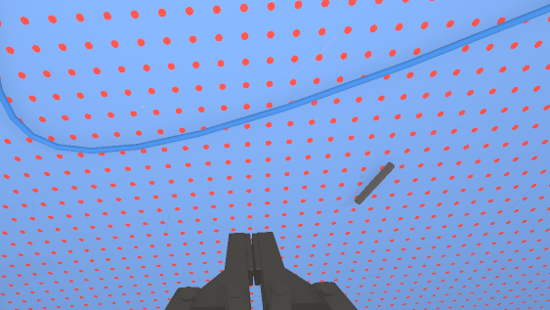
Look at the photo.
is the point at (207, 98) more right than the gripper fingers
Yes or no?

No

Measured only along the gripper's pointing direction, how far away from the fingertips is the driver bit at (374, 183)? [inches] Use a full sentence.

The fingertips would draw even with the driver bit at (374, 183) after a forward move of 2.1 inches.

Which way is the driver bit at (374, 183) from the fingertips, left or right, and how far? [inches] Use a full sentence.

Centering the tool tip on the driver bit at (374, 183) calls for a sideways translation of 3.0 inches to the right.

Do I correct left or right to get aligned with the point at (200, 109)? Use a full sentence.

The point at (200, 109) lies to the gripper's left.

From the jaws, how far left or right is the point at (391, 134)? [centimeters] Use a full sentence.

Lining my fingers up with the point at (391, 134) takes a sideways move of 7.7 centimeters to the right.

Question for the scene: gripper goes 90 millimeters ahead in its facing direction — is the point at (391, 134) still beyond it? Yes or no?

No

